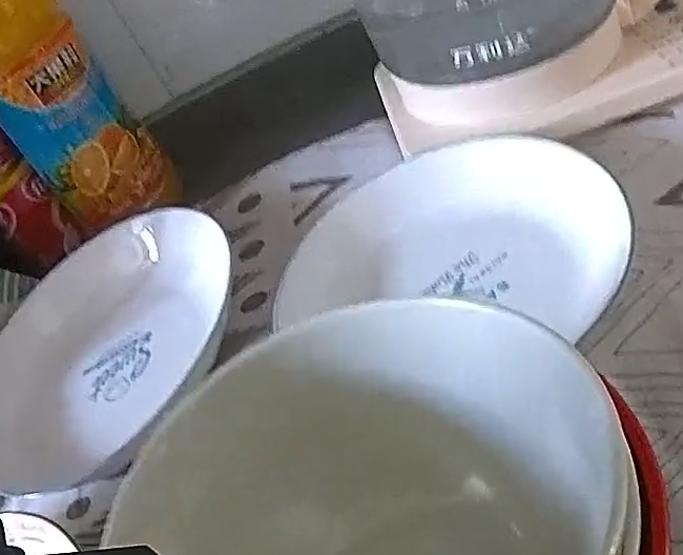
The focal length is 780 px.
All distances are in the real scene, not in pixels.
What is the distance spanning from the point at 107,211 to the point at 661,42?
381mm

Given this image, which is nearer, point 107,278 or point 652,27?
point 652,27

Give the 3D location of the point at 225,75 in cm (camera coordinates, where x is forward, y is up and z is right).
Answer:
(59.0, 15.7, -9.3)

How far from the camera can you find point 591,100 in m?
0.41

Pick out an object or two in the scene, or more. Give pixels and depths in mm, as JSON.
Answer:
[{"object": "orange juice bottle", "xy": [33, 79], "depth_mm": 471}]

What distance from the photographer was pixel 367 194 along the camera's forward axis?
42.3 centimetres

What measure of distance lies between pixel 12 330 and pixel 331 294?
24.3cm

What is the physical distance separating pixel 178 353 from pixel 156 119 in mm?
224

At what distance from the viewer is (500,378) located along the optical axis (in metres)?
0.21

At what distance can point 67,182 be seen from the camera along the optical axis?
52.3 centimetres

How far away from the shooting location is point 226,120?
58.3 cm

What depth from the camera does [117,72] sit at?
1.891 ft

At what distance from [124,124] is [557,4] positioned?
0.30 metres

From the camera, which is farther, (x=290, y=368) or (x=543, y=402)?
(x=290, y=368)

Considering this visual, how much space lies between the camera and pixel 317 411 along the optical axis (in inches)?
9.16

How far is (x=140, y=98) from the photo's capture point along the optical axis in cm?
59.3

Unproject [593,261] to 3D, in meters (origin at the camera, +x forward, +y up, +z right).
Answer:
(0.345, 0.009, 0.114)

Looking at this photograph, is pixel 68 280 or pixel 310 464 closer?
pixel 310 464
